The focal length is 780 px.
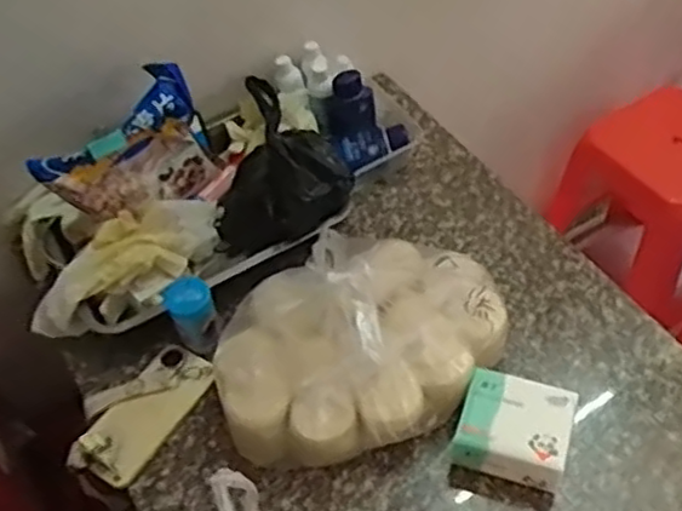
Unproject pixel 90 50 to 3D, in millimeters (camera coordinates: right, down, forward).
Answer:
(-271, -222, 859)

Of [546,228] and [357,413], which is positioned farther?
[546,228]

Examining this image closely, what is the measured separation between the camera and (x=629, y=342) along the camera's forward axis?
0.887 meters

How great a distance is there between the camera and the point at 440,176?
3.524 feet

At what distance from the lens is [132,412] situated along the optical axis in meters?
0.872

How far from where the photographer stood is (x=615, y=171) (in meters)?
1.487

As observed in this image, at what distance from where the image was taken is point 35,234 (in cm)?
109.0

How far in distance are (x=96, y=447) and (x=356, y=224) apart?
421 mm

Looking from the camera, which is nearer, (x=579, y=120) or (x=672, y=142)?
(x=672, y=142)

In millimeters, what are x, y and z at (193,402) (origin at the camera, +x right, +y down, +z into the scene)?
(-163, 163, 874)

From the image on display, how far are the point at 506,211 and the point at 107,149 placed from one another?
19.89 inches

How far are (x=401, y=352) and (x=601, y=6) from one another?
91.9 cm

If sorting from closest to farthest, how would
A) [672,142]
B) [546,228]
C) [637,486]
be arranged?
[637,486]
[546,228]
[672,142]

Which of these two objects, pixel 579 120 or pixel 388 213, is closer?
pixel 388 213

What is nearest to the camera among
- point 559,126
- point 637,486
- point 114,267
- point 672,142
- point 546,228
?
point 637,486

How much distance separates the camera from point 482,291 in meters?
0.841

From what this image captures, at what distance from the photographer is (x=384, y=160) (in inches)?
41.85

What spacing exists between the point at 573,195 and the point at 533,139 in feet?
0.536

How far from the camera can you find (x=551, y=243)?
0.984 m

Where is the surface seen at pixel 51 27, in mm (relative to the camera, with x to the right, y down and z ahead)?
(-279, -221, 770)

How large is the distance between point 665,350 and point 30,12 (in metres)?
0.744

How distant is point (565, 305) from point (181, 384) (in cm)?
45.7

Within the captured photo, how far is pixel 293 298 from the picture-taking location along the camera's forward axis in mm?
807
